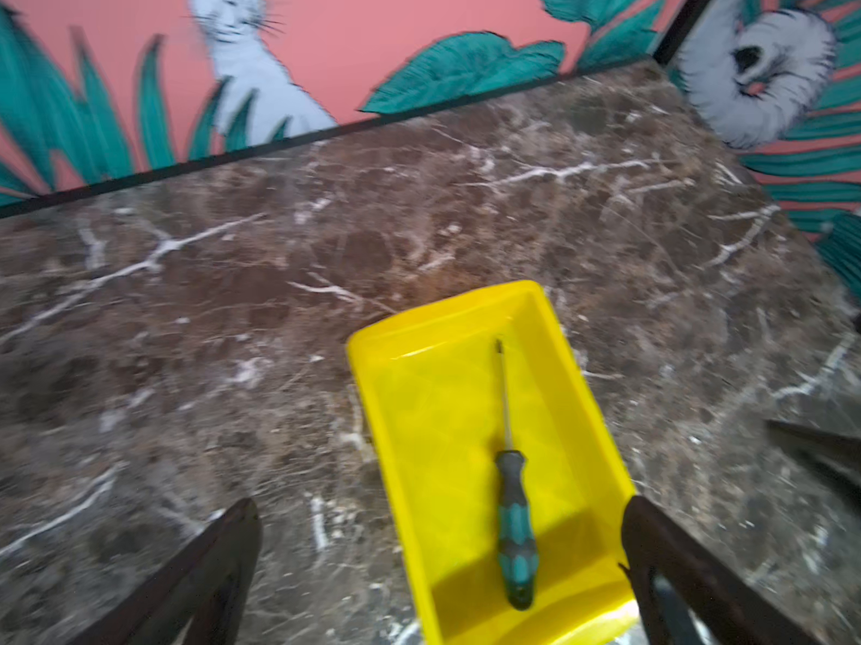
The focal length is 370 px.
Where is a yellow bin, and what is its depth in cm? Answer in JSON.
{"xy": [425, 367], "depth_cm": 35.8}
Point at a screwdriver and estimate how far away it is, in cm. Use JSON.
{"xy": [520, 559], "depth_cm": 28.6}
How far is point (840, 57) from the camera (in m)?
0.452
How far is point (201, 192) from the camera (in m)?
0.412
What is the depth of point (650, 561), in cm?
8.4
